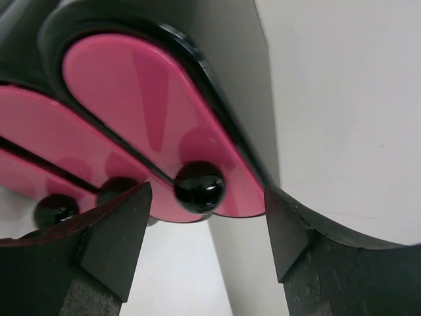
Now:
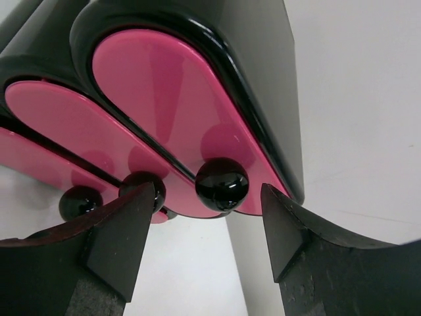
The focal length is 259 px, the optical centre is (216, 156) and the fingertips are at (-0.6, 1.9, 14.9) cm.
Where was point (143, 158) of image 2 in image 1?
[121, 163]
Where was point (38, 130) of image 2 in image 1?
[8, 138]
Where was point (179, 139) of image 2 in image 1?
[157, 143]
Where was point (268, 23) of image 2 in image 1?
[241, 27]
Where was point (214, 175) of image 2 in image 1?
[191, 178]
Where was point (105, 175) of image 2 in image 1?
[82, 182]
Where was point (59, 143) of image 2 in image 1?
[31, 150]
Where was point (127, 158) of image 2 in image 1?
[104, 165]
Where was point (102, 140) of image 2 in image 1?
[77, 146]
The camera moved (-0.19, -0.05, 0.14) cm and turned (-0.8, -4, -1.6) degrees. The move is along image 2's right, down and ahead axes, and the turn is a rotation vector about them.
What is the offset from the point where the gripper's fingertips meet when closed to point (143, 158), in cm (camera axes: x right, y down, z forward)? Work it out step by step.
Match in image 1: (121, 163)
Lens distortion: small
Without the rotation = (121, 163) rotated by (0.8, 4, 1.6) degrees = (141, 157)
Shift in x = 141 − 143 = -2 px, too small to triangulate
Estimated depth ≈ 15.2 cm
Right of the camera = (x − centre x) × depth / focal length = (143 − 216) × 15.2 / 259 = -4.3 cm
Down from the camera = (y − centre y) × depth / focal length = (158 − 156) × 15.2 / 259 = 0.1 cm
Offset = (right, down, depth) − fingertips = (-4.3, 0.1, 15.2) − (-0.6, 1.9, 14.9) = (-3.7, -1.8, 0.3) cm
Would the fingertips close on that exact spot? no
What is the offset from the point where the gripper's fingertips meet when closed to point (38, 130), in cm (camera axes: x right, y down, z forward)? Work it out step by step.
Match in image 1: (8, 138)
Lens distortion: small
Without the rotation = (8, 138) rotated by (0.8, 4, 1.6) degrees = (37, 130)
Shift in x = 37 − 38 = -1 px, too small to triangulate
Estimated depth ≈ 13.6 cm
Right of the camera ≈ -9.5 cm
Down from the camera ≈ -1.4 cm
Offset = (right, down, depth) − fingertips = (-9.5, -1.4, 13.6) − (-0.6, 1.9, 14.9) = (-8.9, -3.3, -1.3) cm
Would the fingertips close on that exact spot? no
